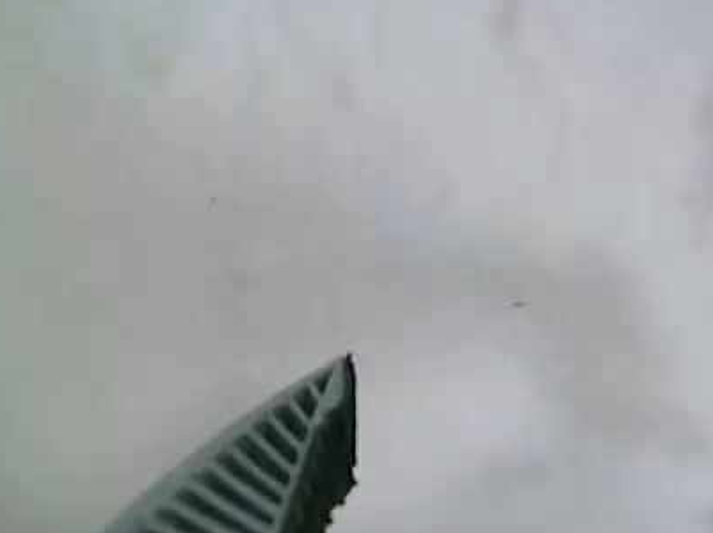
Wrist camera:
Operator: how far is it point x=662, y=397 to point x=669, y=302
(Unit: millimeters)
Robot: 17 millimetres
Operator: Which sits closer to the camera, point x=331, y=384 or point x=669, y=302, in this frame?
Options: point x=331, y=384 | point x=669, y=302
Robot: point x=331, y=384
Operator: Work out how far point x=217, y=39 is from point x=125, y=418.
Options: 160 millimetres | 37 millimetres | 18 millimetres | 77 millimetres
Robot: 77 millimetres
